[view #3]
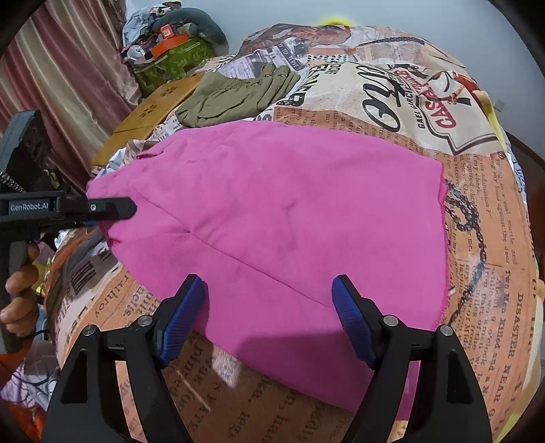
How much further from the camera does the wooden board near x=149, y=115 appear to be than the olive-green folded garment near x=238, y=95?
Close to 0.221 metres.
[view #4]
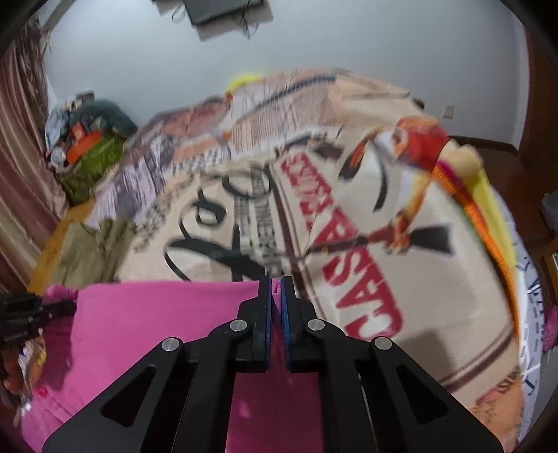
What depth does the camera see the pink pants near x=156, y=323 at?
Close to 0.125 metres.
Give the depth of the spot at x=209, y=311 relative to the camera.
Somewhere near 0.129 metres.
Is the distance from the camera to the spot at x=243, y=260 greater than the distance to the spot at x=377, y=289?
yes
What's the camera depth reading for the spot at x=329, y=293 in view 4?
The depth is 0.145 metres.
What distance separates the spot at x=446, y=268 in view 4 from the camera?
It's roughly 0.092 metres from the lens.
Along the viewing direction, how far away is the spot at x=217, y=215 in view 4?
I'd estimate 0.185 metres.
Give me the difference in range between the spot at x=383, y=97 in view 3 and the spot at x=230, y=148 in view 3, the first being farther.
I'd say 0.053 metres.
